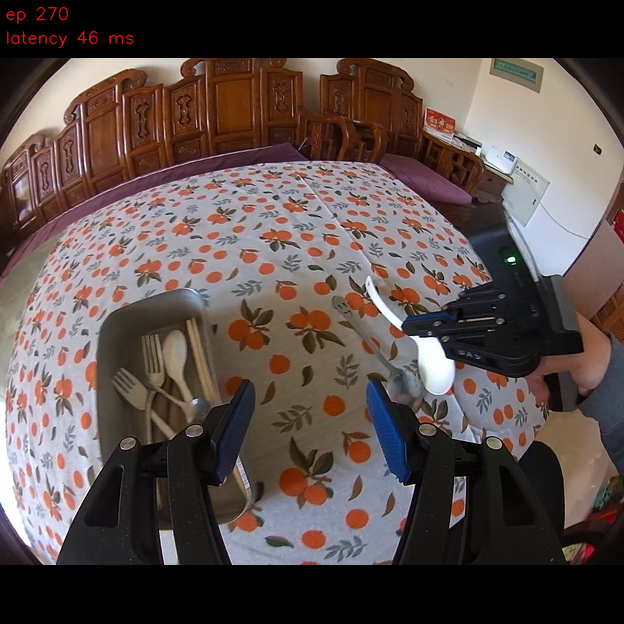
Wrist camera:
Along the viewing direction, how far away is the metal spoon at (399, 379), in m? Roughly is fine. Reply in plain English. The metal spoon at (399, 379) is at a depth of 0.24 metres.
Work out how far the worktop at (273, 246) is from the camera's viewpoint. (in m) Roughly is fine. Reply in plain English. The distance between the lens and the worktop at (273, 246) is 0.34 metres.
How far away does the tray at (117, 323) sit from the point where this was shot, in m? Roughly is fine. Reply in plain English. The distance from the camera to the tray at (117, 323) comes out to 0.19 metres.
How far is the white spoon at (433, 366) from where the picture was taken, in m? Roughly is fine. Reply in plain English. The z-distance from the camera to the white spoon at (433, 366) is 0.22 metres.
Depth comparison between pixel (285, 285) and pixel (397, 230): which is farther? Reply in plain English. Between pixel (397, 230) and pixel (285, 285), the one that lies farther from the camera is pixel (397, 230).
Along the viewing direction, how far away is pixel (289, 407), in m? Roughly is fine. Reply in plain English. Pixel (289, 407) sits 0.21 metres from the camera.
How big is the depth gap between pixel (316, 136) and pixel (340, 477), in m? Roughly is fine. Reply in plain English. Measured from the camera, pixel (316, 136) sits behind pixel (340, 477) by 0.61 metres.
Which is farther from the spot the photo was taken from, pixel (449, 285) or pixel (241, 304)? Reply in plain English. For pixel (449, 285) versus pixel (241, 304), the deeper object is pixel (449, 285).
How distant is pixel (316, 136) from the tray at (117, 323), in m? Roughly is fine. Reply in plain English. The vector from the tray at (117, 323) to pixel (316, 136) has a length of 1.02 metres.
